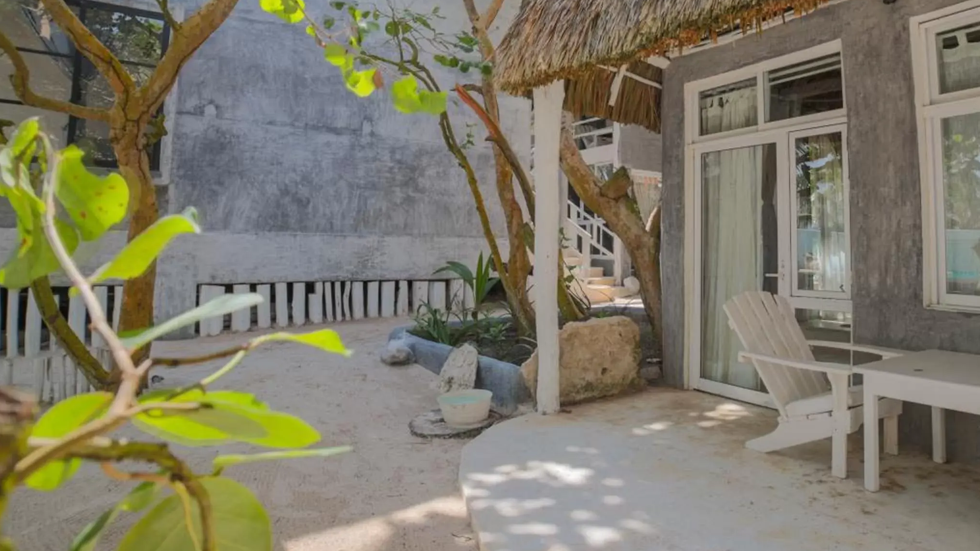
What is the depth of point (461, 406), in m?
4.39
